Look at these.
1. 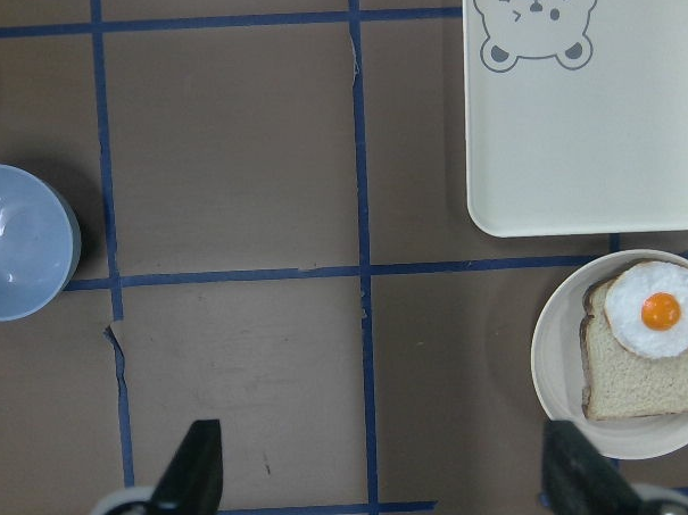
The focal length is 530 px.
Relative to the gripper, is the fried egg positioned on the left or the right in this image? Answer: right
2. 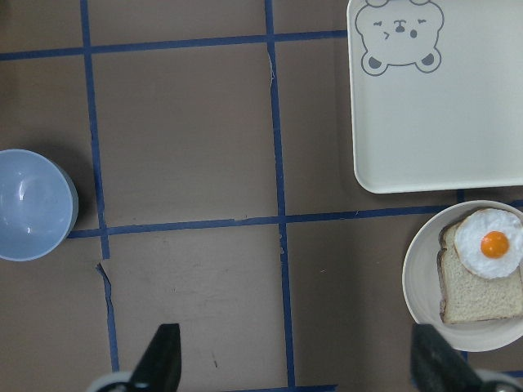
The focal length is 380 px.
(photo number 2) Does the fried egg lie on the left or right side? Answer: right
